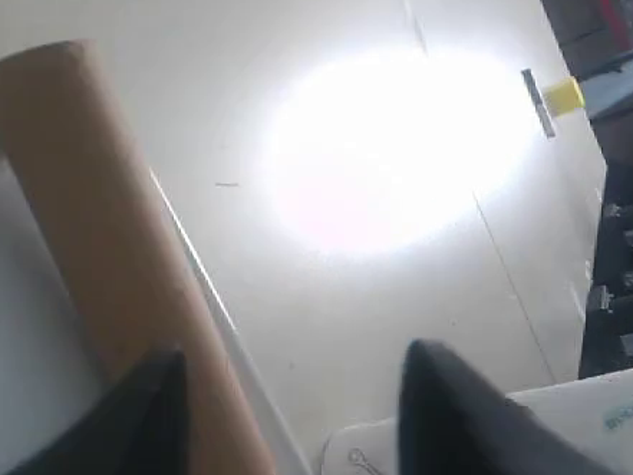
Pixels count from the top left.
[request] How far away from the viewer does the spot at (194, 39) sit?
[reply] about 0.452 metres
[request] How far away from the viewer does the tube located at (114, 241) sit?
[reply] about 0.267 metres
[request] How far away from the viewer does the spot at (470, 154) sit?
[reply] about 0.914 metres
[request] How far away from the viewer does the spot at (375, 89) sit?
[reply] about 0.700 metres
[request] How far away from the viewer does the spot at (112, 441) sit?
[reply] about 0.082 metres
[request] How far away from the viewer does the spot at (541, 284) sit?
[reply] about 1.019 metres
